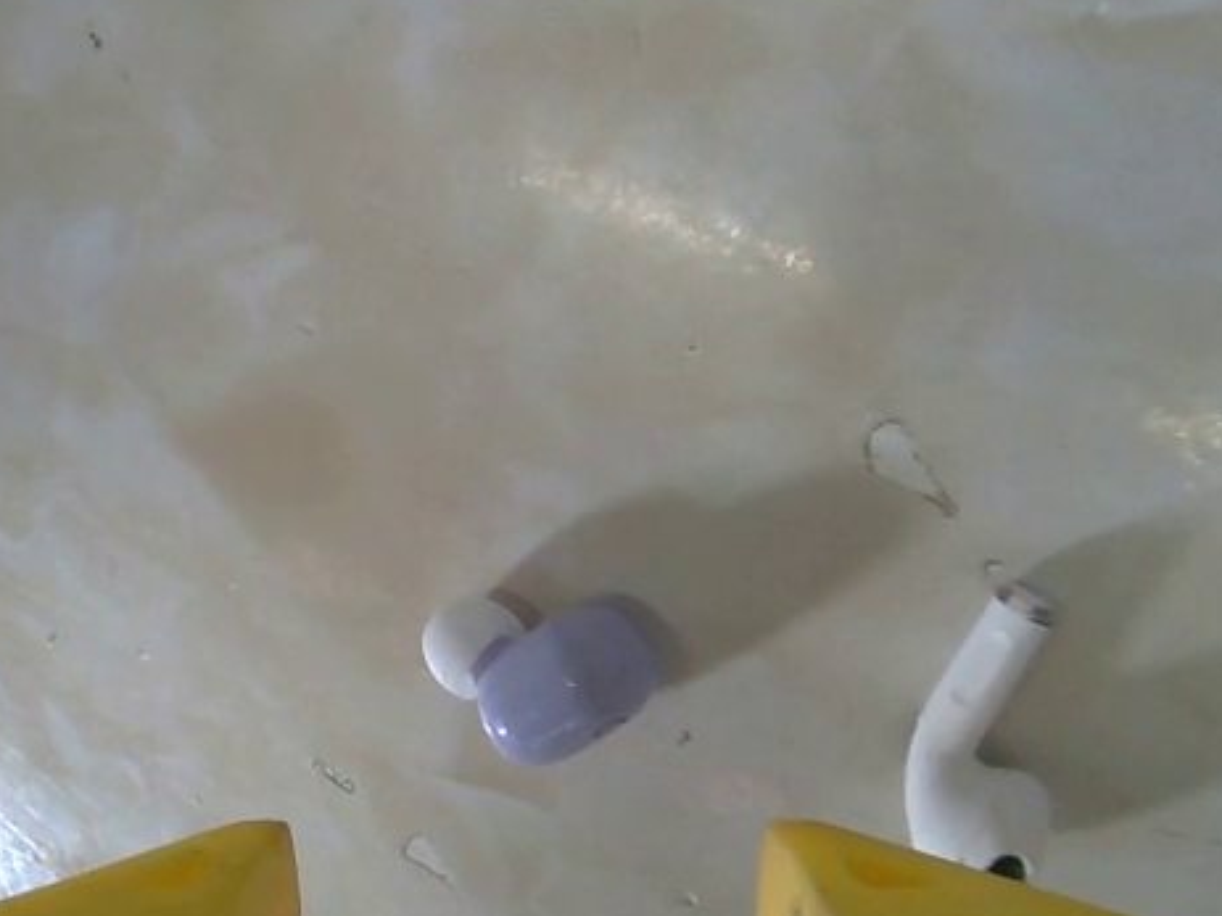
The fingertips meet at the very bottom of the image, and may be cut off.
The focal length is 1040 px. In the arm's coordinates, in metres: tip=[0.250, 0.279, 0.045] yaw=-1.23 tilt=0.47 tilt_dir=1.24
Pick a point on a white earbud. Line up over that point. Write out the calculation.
White earbud: pixel (980, 814)
Where the gripper would land: (617, 751)
Gap right in the picture: about 0.039 m
Gap up in the picture: about -0.002 m
Picture right, in the arm's axes = (cos(yaw), sin(yaw)) = (cos(-1.23), sin(-1.23)) = (0.334, -0.942)
Picture up, in the arm's axes = (-sin(yaw), cos(yaw)) = (0.942, 0.334)
Move = gap right * picture right + gap up * picture up = 0.039 * (0.334, -0.942) + (-0.002) * (0.942, 0.334) = (0.011, -0.037) m
Goal = tip + move = (0.250, 0.279) + (0.011, -0.037) = (0.261, 0.242) m
Length of the move = sqrt(0.011^2 + (-0.037)^2) = 0.039 m
Lined up to begin with (within 0.02 m)? 0.039 >= 0.02, so no
